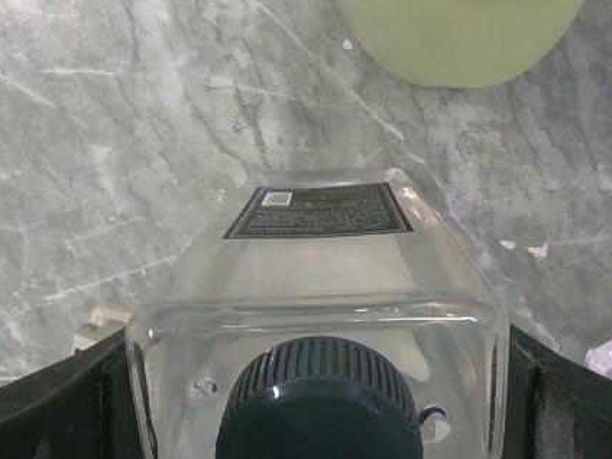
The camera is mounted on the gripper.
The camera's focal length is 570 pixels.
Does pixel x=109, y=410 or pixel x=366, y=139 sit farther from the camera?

Pixel x=366, y=139, by depth.

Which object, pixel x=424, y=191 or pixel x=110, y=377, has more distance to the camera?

That would be pixel x=424, y=191.

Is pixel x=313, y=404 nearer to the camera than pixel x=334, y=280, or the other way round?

Pixel x=313, y=404 sits closer.

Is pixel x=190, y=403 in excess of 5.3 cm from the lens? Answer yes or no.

Yes.

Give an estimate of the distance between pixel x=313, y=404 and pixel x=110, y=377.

Somewhere around 3.6 cm.

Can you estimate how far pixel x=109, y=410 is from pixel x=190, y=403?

About 2.7 cm apart.

